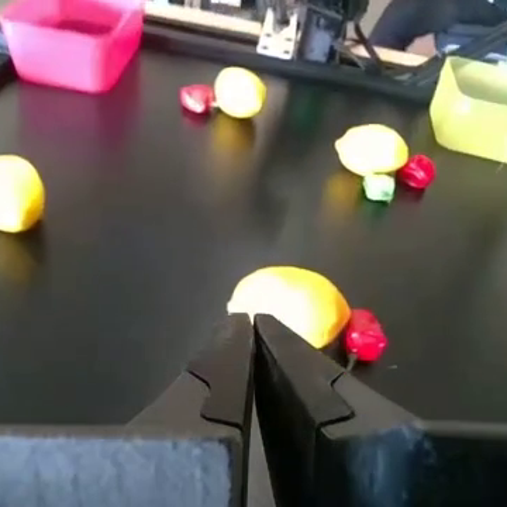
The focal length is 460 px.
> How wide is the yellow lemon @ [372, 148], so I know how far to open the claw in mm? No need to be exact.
67 mm
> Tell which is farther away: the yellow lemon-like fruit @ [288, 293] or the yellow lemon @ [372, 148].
the yellow lemon
